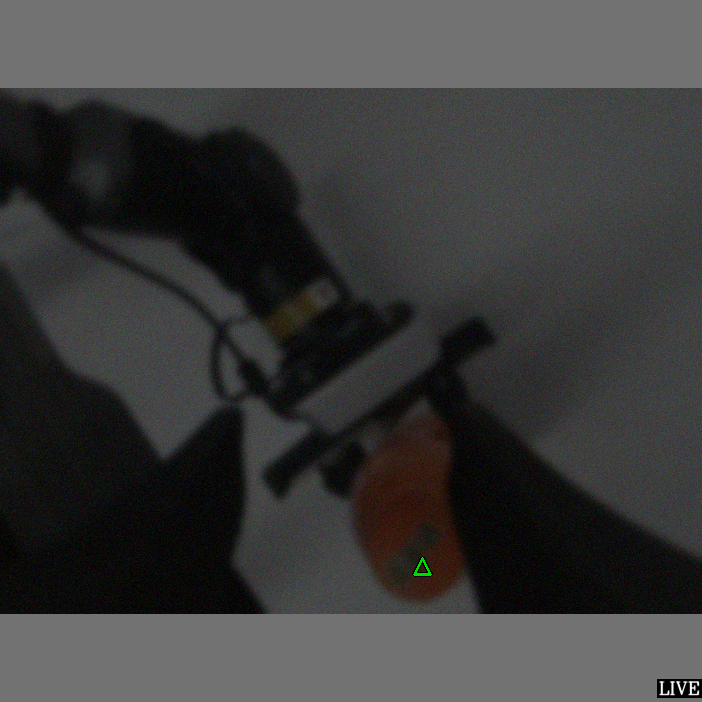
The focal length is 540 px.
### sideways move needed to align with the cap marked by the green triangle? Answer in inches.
0.9 in to the right

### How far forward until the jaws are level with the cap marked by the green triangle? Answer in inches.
approx. 0.6 in

